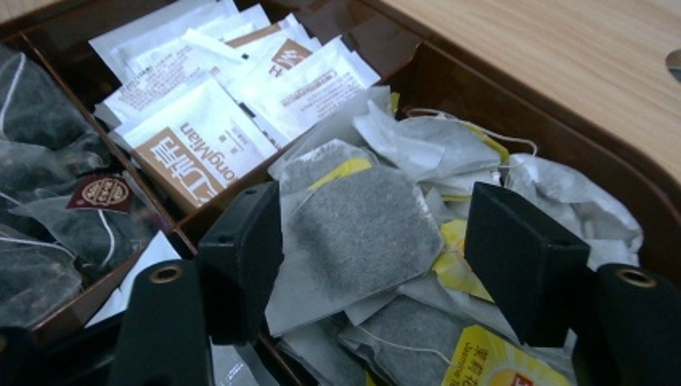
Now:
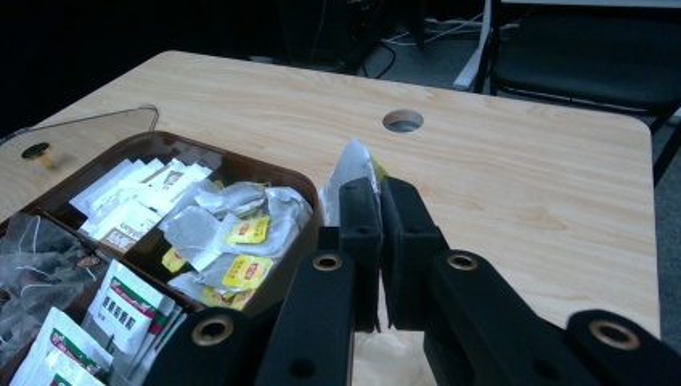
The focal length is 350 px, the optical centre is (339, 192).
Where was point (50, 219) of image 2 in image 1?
[46, 69]
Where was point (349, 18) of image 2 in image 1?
out of view
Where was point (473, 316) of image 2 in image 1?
on the gripper
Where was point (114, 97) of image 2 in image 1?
out of view
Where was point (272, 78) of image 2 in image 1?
out of view
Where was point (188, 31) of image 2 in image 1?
out of view
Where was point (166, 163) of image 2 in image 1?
[275, 20]
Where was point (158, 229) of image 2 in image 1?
[268, 174]
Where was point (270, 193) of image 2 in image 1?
[528, 170]
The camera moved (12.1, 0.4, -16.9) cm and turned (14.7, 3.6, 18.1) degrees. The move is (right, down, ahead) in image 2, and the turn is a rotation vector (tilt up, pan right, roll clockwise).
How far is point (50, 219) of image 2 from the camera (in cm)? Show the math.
In image 1: (46, 69)
Lens distortion: small
Corrected for the turn = (46, 69) rotated by (-14.7, -3.6, -18.1) degrees = (3, 260)
Shift in x = 3 - 50 = -47 px
Pixels from centre = 3 - 339 = -336 px
Depth = (focal length * move right - pixels from centre * move ahead) / shift = (350 * 12.1 - (-336) * (-16.9)) / (-47) = (4235 - 5678.4) / (-47) = -1443.4 / (-47) = 30.7 cm
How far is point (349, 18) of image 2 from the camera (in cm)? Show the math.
In image 1: out of view, so can't triangulate
Depth ~ 161.0 cm
